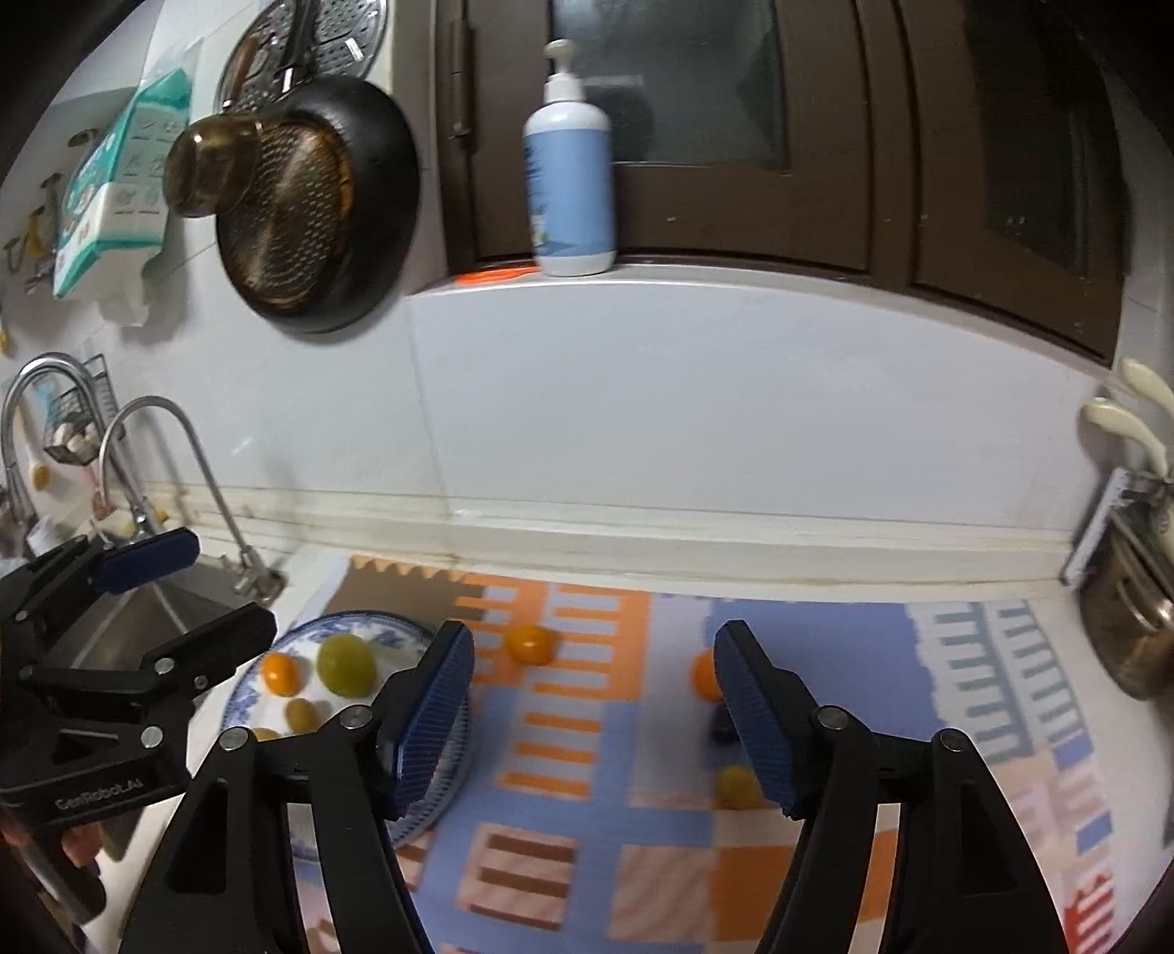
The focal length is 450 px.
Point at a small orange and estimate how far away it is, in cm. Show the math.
Position in the image: (532, 643)
Edge pixels: (505, 645), (558, 645)
Apparent span = 558 - 505 = 53 px
Physical span ≈ 3.8 cm
Depth = focal length · physical span / apparent span = 450 · 3.8 / 53 = 32.3 cm
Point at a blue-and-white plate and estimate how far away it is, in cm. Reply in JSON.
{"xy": [397, 641], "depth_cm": 32.4}
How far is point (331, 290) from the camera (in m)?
0.26
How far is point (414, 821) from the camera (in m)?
0.20
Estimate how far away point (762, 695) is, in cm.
8.2
